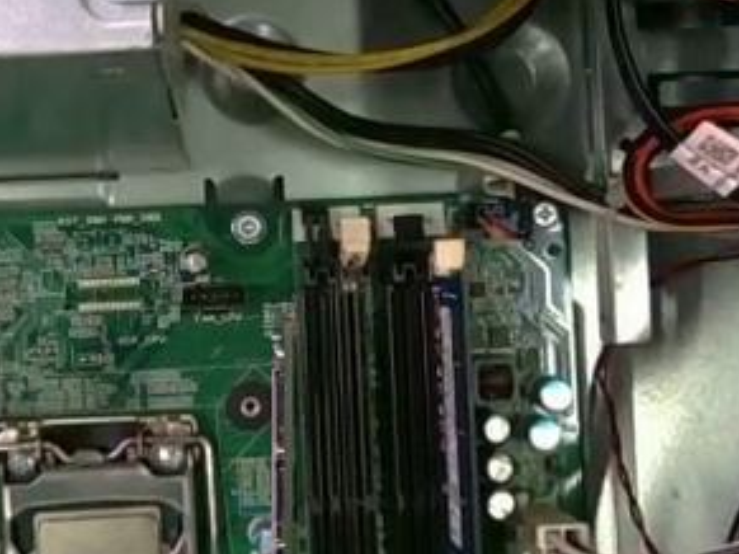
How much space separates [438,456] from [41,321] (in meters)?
0.099

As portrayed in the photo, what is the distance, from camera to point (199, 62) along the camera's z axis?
24.7 cm

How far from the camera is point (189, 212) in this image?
241mm

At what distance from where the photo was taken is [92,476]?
0.766 ft

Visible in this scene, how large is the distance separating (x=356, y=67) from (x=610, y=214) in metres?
0.071

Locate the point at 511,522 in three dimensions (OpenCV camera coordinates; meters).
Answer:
(0.032, 0.057, 0.242)

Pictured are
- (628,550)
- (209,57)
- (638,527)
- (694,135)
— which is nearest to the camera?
(694,135)

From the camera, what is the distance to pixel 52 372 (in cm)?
23.6

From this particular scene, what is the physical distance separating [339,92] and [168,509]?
109 millimetres

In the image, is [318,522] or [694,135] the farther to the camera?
[318,522]

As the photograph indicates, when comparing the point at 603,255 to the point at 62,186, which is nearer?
the point at 62,186

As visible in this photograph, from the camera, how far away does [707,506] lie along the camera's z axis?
0.278 meters

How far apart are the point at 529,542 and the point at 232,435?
0.238 feet

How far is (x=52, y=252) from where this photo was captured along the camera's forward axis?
236 millimetres

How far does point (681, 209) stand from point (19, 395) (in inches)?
6.32

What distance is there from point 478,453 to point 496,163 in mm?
69

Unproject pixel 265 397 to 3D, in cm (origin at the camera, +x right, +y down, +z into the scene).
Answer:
(-2.6, 2.9, 24.6)

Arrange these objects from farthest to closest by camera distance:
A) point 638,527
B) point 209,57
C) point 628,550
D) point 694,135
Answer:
point 628,550 > point 638,527 > point 209,57 > point 694,135

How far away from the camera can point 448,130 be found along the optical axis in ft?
0.819

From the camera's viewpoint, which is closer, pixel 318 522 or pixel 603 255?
pixel 318 522

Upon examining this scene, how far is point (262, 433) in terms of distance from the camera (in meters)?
0.244

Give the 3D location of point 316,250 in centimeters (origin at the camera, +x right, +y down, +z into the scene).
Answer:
(-1.3, -0.7, 24.3)

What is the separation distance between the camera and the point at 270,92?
0.769 ft
